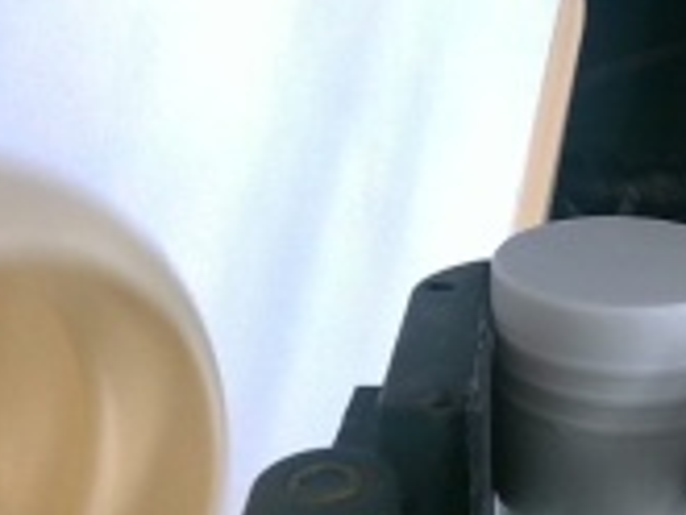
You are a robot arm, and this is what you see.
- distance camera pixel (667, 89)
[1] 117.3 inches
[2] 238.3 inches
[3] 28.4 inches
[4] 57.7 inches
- [4] 57.7 inches
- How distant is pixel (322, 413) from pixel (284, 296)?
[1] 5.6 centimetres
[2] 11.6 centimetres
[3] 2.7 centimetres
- [1] 5.6 centimetres
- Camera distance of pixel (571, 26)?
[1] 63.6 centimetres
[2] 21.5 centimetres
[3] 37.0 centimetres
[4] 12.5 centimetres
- [1] 63.6 centimetres
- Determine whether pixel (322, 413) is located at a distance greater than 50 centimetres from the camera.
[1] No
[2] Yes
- [1] No
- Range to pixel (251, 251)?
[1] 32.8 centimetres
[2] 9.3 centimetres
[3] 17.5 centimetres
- [1] 32.8 centimetres
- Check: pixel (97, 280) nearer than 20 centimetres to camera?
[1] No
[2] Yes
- [2] Yes
